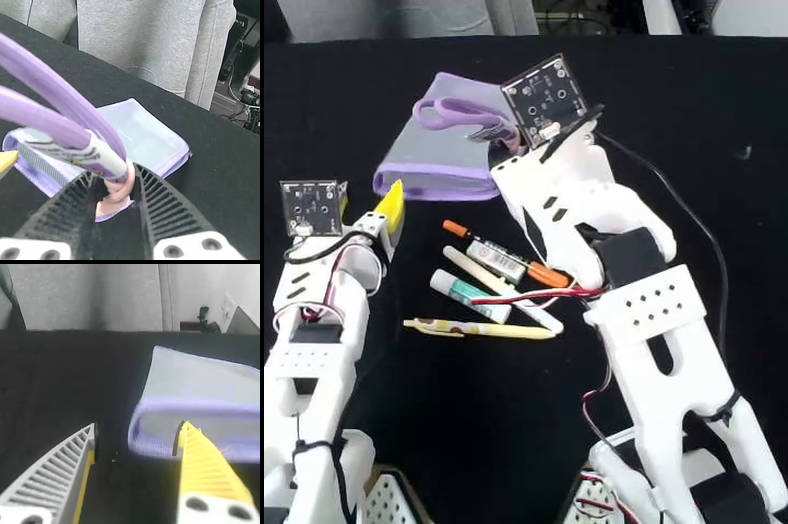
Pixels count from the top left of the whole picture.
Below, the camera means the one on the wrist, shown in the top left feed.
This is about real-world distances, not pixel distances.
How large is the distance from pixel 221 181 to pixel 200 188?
0.034 m

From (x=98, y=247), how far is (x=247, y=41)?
5.280ft

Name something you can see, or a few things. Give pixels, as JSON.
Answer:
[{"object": "scissors", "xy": [34, 108]}, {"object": "pouch", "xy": [145, 136]}]

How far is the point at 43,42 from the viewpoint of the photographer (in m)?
0.413

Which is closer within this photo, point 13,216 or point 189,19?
point 13,216

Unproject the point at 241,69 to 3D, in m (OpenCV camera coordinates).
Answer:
(0.738, -0.399, 1.614)

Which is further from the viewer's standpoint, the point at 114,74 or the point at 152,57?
the point at 152,57

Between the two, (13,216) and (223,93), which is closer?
(13,216)

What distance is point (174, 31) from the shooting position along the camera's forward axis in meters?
0.526

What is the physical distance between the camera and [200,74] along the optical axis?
1.984 ft

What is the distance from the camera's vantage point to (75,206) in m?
0.099

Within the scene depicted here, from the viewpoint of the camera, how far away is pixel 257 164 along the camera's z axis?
355 mm

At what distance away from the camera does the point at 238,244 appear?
0.938ft

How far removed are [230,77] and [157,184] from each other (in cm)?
165.1

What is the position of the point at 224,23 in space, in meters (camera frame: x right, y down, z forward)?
(0.205, -0.231, 0.532)

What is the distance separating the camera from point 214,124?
385 millimetres

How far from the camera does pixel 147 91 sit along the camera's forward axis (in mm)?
399
